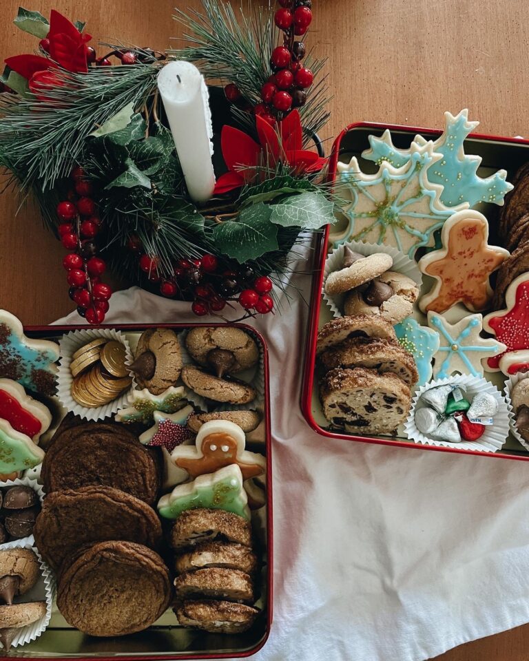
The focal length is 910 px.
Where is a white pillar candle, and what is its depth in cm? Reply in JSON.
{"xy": [189, 124], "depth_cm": 51.6}
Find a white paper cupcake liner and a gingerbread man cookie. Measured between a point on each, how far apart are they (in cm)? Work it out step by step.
White paper cupcake liner: pixel (472, 390), depth: about 66.9 cm
Gingerbread man cookie: pixel (461, 264), depth: about 66.3 cm
Offset across the image: about 9.3 cm
Depth offset = 66.9 - 66.3 = 0.6 cm
Total distance = sqrt(offset across the image^2 + depth offset^2) = sqrt(9.3^2 + 0.6^2) = 9.3 cm
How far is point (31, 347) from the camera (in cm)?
61.6
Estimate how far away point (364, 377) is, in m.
0.63
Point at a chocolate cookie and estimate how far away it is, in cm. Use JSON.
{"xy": [92, 522], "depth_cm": 61.7}
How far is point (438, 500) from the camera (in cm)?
69.5
